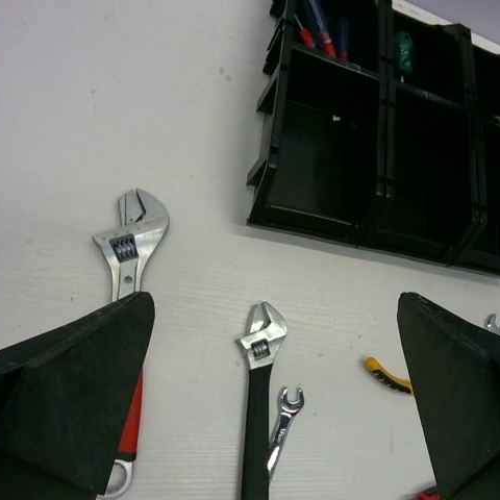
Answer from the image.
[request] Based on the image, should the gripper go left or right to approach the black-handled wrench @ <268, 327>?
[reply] Left
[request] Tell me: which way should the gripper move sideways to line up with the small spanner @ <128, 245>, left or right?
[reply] Left
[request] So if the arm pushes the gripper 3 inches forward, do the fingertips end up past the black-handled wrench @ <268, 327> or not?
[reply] No
